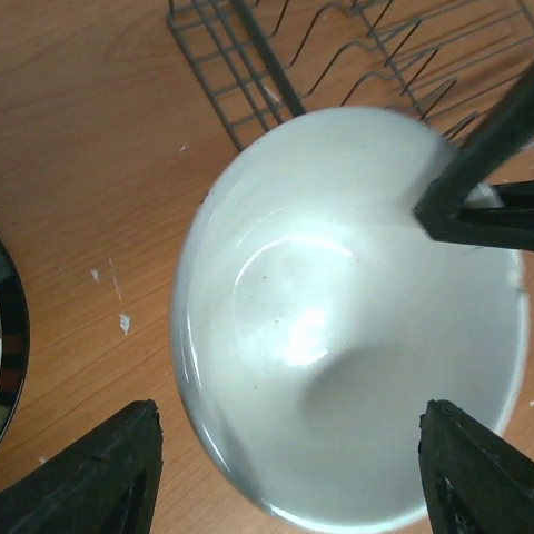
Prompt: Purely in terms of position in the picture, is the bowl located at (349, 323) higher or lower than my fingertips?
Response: In the picture, the bowl located at (349, 323) appears higher than the fingertips.

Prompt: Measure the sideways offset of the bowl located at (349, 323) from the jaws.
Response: 23 mm to the right, approximately.

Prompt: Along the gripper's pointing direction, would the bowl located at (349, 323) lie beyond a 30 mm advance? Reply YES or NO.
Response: YES

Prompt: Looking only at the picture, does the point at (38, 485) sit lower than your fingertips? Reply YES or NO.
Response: YES.

